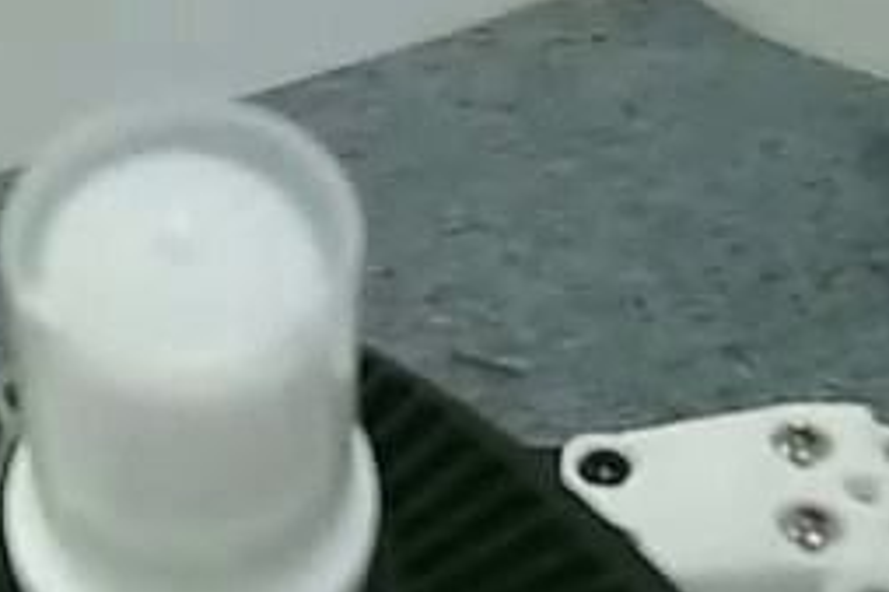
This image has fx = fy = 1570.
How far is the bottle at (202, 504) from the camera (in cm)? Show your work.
Actual size ≈ 2.6 cm
Endpoints: (4, 515), (374, 495)
Apparent size = √((374 - 4)² + (515 - 495)²) = 371 px
Depth = focal length × actual size / apparent size = 1570 × 2.6 / 371 = 11.0 cm
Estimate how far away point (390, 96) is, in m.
0.72
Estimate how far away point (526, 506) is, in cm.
11.0
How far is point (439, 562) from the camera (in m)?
0.10
